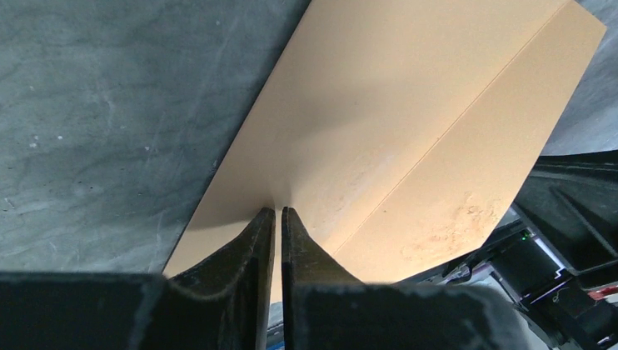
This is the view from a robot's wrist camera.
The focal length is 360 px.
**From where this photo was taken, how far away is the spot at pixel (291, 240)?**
roughly 10.2 centimeters

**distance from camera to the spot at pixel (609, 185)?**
roughly 18.5 centimeters

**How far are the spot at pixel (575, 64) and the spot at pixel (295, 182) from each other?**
roughly 12.2 centimeters

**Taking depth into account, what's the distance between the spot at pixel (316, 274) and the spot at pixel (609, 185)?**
roughly 18.2 centimeters

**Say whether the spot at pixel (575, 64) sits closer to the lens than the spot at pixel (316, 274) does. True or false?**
false

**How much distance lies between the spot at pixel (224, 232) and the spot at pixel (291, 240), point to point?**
roughly 5.2 centimeters

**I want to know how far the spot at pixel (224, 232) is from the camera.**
roughly 14.5 centimeters

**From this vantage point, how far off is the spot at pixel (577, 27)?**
roughly 14.3 centimeters

